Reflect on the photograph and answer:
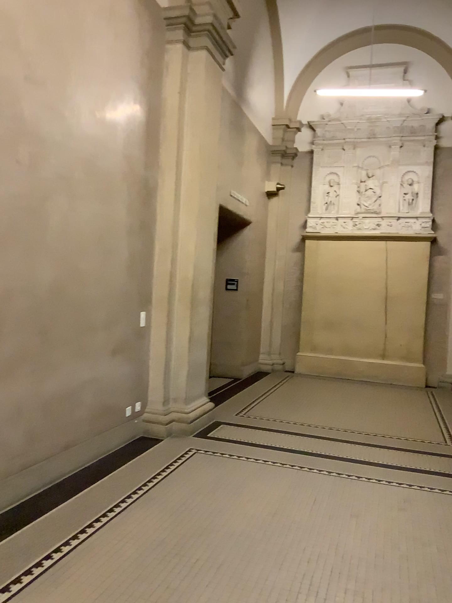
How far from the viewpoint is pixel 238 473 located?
405 cm

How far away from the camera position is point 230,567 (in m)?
2.69

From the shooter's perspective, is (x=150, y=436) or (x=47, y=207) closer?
(x=47, y=207)

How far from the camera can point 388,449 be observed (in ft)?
15.5

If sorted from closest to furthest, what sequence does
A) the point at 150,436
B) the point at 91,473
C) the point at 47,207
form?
the point at 47,207, the point at 91,473, the point at 150,436

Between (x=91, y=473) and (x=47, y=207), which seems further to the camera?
(x=91, y=473)

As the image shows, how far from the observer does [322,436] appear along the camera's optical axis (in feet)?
16.4

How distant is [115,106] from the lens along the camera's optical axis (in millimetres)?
4262

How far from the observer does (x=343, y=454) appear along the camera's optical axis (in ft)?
15.1

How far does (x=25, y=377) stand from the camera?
335cm

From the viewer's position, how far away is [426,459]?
457 centimetres

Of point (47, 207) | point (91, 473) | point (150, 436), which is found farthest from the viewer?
point (150, 436)

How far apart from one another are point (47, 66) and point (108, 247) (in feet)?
4.81

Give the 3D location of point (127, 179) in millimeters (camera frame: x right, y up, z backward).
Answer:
(-907, 1096, -4551)

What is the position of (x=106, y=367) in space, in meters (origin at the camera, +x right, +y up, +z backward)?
(-1.06, -0.59, -4.38)

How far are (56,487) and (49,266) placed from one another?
5.19 ft

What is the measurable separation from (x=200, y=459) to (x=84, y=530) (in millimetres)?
1478

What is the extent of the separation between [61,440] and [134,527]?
1038 millimetres

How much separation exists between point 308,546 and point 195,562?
0.69 metres

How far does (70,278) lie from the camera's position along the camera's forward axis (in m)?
3.78

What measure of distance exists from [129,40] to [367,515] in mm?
4317

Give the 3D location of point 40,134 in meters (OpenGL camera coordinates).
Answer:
(-1.24, 1.10, -3.33)
